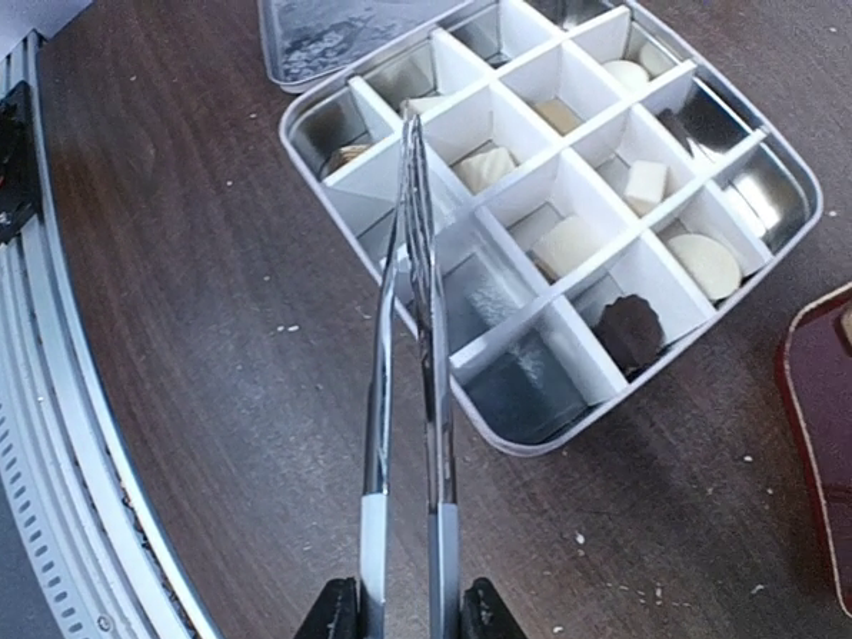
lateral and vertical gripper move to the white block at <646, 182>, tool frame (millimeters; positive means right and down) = [102, -76]
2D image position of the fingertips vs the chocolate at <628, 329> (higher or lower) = lower
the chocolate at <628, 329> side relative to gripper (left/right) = right
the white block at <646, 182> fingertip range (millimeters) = 181
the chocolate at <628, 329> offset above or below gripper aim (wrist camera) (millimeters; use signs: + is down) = -18
